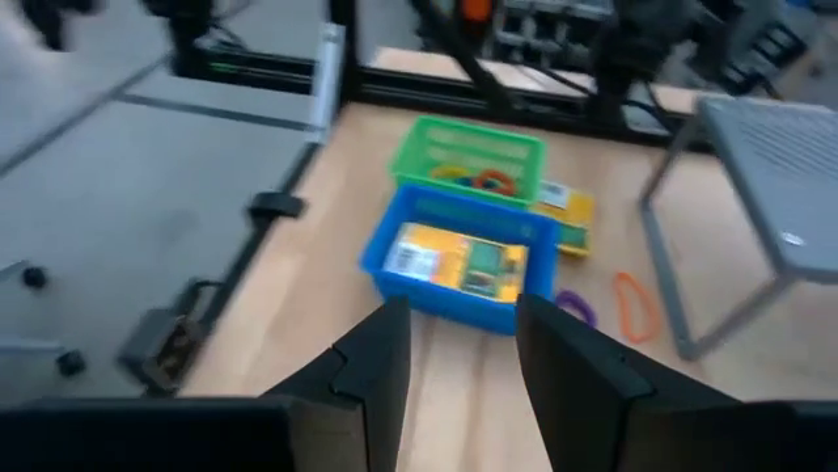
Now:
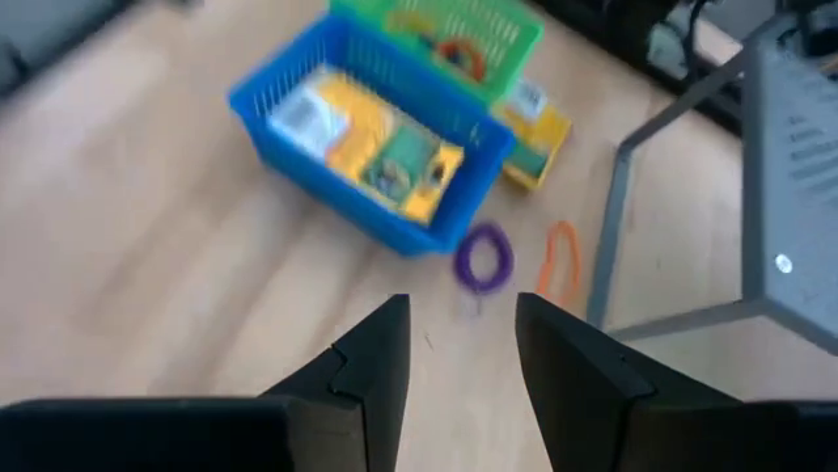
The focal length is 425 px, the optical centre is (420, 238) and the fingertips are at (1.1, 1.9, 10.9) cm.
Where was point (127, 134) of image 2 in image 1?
[293, 311]
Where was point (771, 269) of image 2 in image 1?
[786, 245]
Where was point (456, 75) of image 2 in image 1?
[495, 196]
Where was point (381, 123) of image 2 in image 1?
[459, 246]
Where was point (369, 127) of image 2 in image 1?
[453, 251]
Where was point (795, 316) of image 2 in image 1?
[828, 272]
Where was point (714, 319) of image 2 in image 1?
[767, 297]
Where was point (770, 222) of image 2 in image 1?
[769, 211]
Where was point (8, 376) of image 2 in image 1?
out of view
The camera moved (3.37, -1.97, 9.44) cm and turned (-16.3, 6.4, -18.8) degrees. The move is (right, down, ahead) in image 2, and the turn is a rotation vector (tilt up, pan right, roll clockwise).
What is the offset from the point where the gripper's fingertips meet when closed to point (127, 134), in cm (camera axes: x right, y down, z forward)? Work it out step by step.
In image 1: (293, 311)
Lens distortion: small
Without the rotation = (293, 311) rotated by (16.3, -6.4, 18.8) degrees = (241, 137)
Parallax in x = 241 - 127 = 114 px
Pixels from centre = 241 - 420 = -179 px
Depth = (focal length · move right - pixels from centre · move ahead) / parallax = (425 · 3.37 - (-179) · 9.44) / 114 = (1432.25 - (-1689.76)) / 114 = 3122.01 / 114 = 27.4 cm
Right of the camera ≈ -19.1 cm
Down from the camera ≈ -6.8 cm
Offset = (right, down, depth) - fingertips = (-19.1, -6.8, 27.4) - (1.1, 1.9, 10.9) = (-20.2, -8.7, 16.5) cm
Between the fingers? no
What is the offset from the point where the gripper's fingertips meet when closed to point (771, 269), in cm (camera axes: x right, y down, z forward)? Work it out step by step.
In image 1: (786, 245)
Lens distortion: small
Without the rotation = (786, 245) rotated by (16.3, -6.4, 18.8) degrees = (709, 231)
Parallax in x = 709 - 771 = -62 px
Pixels from centre = 709 - 420 = 289 px
Depth = (focal length · move right - pixels from centre · move ahead) / parallax = (425 · 3.37 - 289 · 9.44) / (-62) = (1432.25 - 2728.16) / (-62) = -1295.91 / (-62) = 20.9 cm
Right of the camera ≈ 17.5 cm
Down from the camera ≈ 1.6 cm
Offset = (right, down, depth) - fingertips = (17.5, 1.6, 20.9) - (1.1, 1.9, 10.9) = (16.4, -0.3, 10.0) cm
Between the fingers? no
